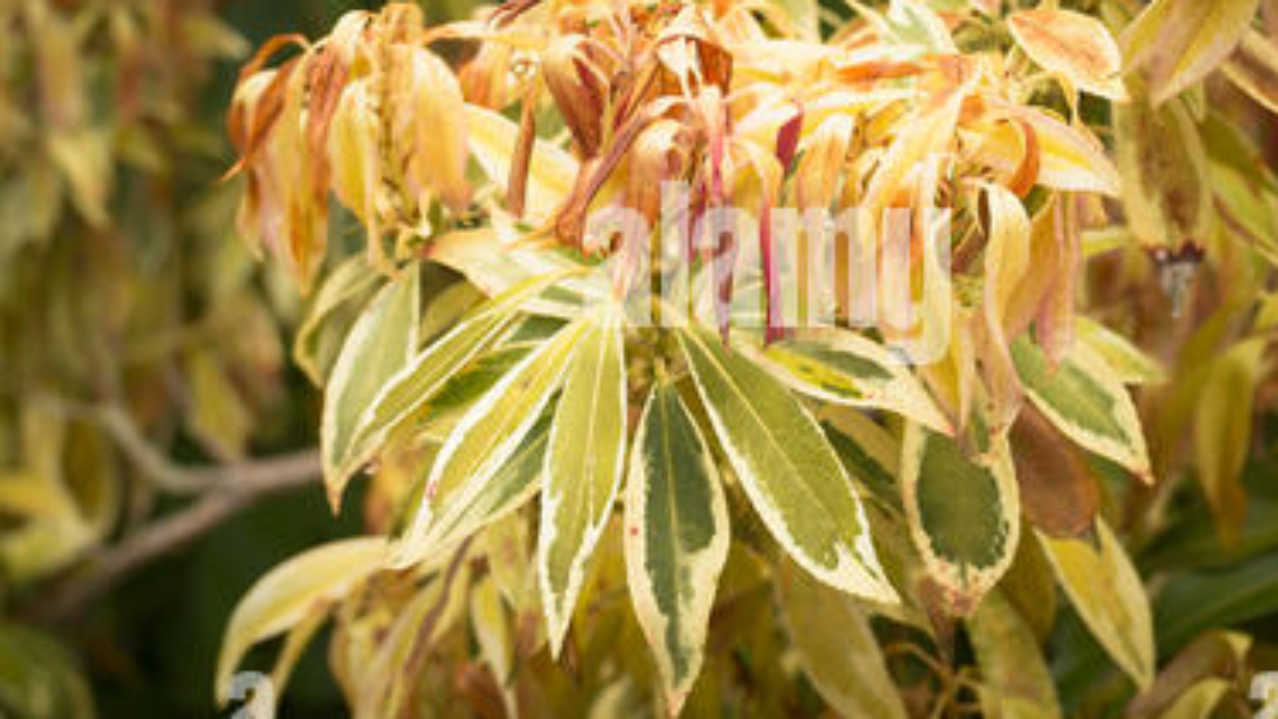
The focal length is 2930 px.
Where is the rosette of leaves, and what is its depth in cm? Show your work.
Location: (717, 383)
Opposite edges: (247, 206), (1139, 437)
Apparent size = √((1139 - 247)² + (437 - 206)²) = 921 px
True size ≈ 16.5 cm
Depth = focal length · true size / apparent size = 2930 · 16.5 / 921 = 52.5 cm
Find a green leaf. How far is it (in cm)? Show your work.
Location: (581, 468)
Opposite edges: (553, 652), (611, 308)
Apparent size = √((611 - 553)² + (652 - 308)²) = 349 px
True size ≈ 6.0 cm
Depth = focal length · true size / apparent size = 2930 · 6.0 / 349 = 50.4 cm
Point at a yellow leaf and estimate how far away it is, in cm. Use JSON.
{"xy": [1211, 1], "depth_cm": 52.2}
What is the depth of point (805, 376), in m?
0.517
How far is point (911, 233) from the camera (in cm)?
48.3
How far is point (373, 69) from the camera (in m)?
0.551
